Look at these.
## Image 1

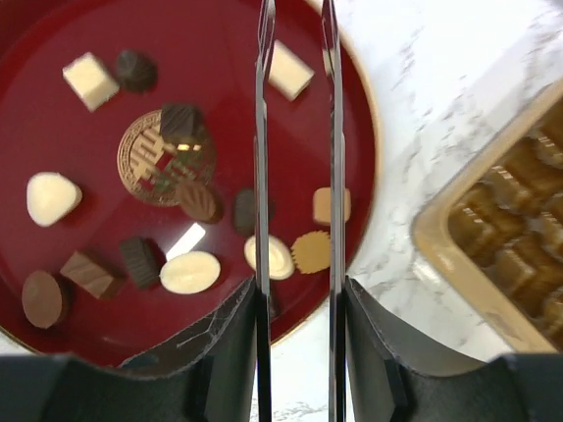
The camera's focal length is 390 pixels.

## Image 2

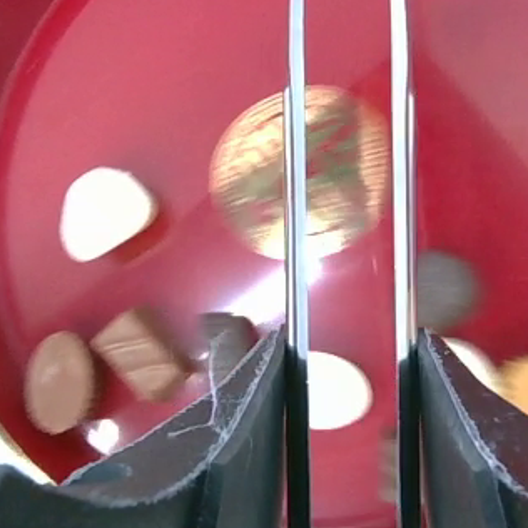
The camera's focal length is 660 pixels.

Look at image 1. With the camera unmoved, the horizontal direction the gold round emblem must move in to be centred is right.
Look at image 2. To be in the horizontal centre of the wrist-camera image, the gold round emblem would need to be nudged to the left.
